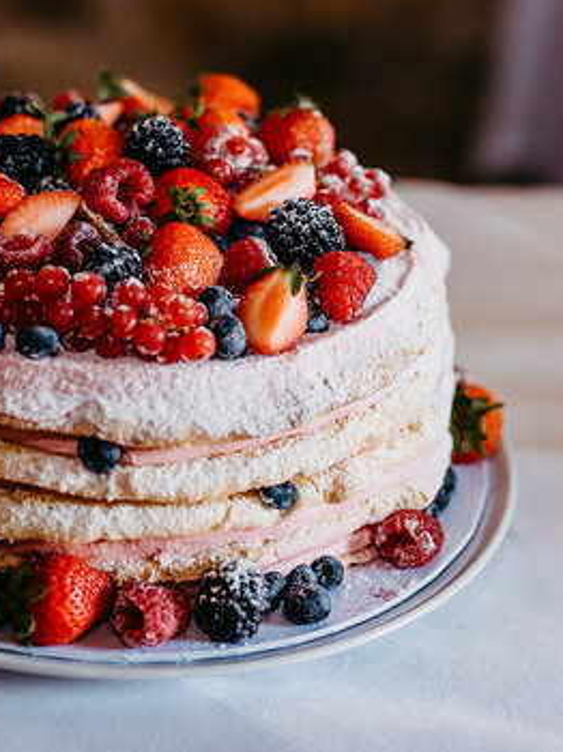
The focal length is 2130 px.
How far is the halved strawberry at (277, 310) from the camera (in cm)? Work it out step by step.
Edge pixels: (273, 269), (272, 355)
True size: about 2.8 cm
Apparent size = sqrt((273 - 272)^2 + (355 - 269)^2) = 86 px
Distance from the camera = focal length * true size / apparent size = 2130 * 2.8 / 86 = 69.3 cm
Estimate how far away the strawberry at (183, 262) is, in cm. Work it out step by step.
Edge pixels: (145, 261), (223, 261)
True size: about 2.6 cm
Apparent size = 223 - 145 = 78 px
Distance from the camera = focal length * true size / apparent size = 2130 * 2.6 / 78 = 71.0 cm
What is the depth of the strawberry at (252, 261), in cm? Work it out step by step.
Edge pixels: (220, 282), (267, 244)
True size: about 2.0 cm
Apparent size = sqrt((267 - 220)^2 + (282 - 244)^2) = 60 px
Distance from the camera = focal length * true size / apparent size = 2130 * 2.0 / 60 = 71.0 cm
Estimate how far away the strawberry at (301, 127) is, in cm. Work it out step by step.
Edge pixels: (258, 133), (336, 133)
True size: about 2.9 cm
Apparent size = 336 - 258 = 78 px
Distance from the camera = focal length * true size / apparent size = 2130 * 2.9 / 78 = 79.2 cm
